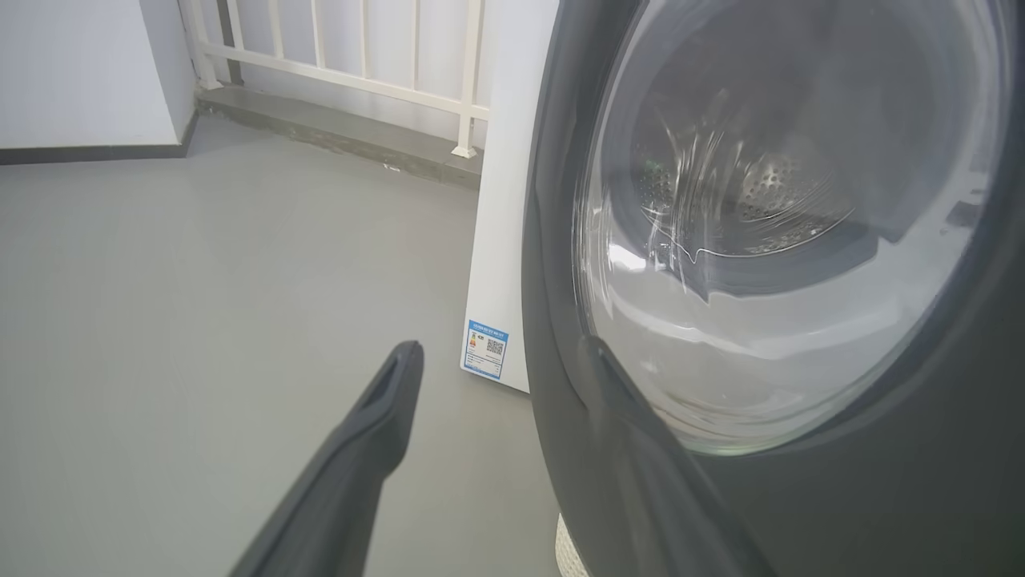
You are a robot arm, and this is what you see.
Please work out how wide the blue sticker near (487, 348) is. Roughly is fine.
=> 6 centimetres.
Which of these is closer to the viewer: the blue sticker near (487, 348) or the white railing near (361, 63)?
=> The blue sticker.
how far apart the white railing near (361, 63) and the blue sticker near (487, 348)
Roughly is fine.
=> 111 centimetres.
